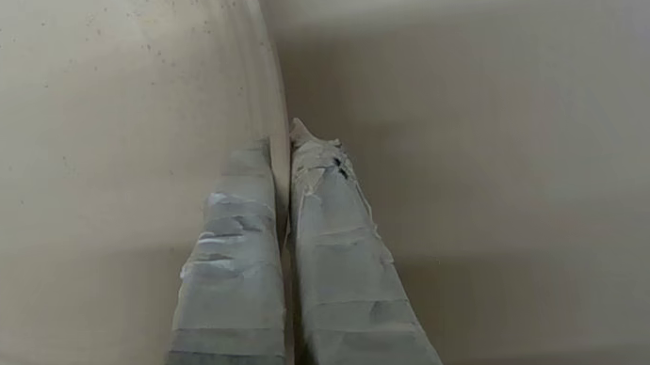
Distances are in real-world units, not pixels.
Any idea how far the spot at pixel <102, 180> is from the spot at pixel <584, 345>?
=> My estimate is 13.8 cm.
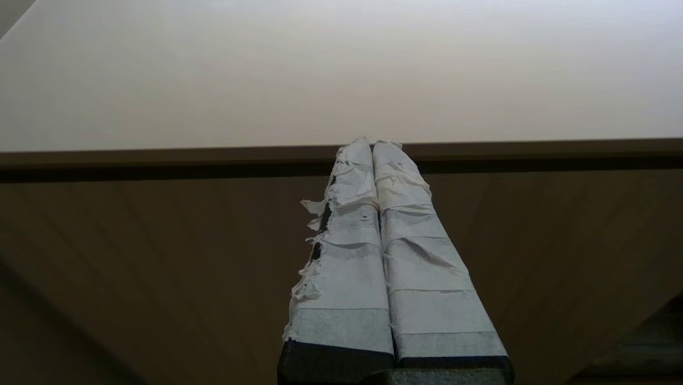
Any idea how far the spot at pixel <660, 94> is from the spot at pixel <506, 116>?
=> My estimate is 14.8 cm.
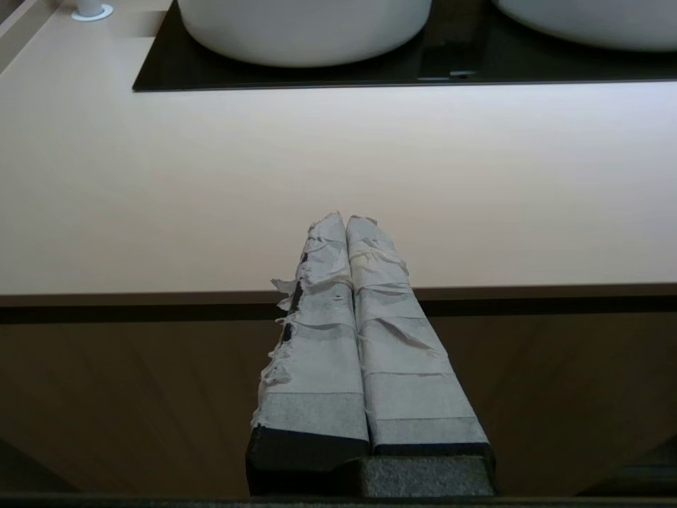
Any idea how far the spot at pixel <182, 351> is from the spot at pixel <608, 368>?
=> My estimate is 36.2 cm.
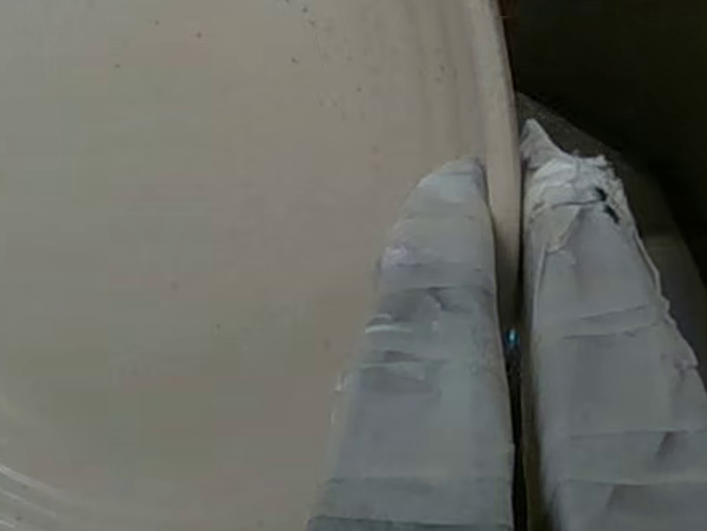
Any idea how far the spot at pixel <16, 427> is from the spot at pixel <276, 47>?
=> My estimate is 9.3 cm.
